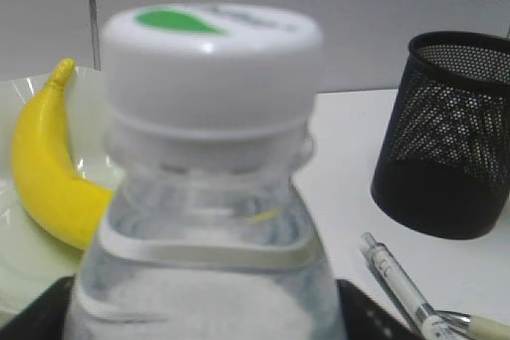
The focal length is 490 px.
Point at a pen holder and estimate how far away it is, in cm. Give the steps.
Location: (442, 171)
Edge pixels: (429, 234), (479, 33)
Span in pixels = √((479 - 429)² + (234 - 33)²) = 207 px
Real span ≈ 12.6 cm
Distance from the camera = focal length × real span / span in pixels = 490 × 12.6 / 207 = 29.8 cm
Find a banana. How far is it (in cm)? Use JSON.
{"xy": [66, 203], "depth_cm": 25.3}
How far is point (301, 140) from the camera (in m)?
0.387
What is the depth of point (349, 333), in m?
0.099
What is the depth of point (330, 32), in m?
0.438
